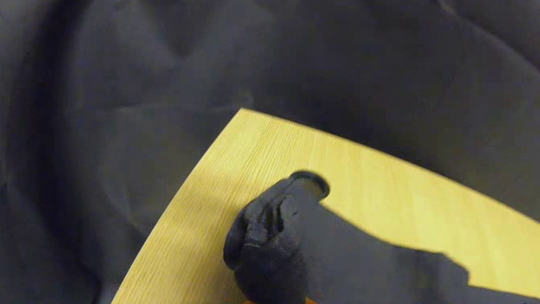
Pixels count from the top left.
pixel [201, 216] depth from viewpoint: 0.251 m
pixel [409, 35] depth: 0.316 m
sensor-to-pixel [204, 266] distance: 0.207 m
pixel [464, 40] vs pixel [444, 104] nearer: pixel [464, 40]
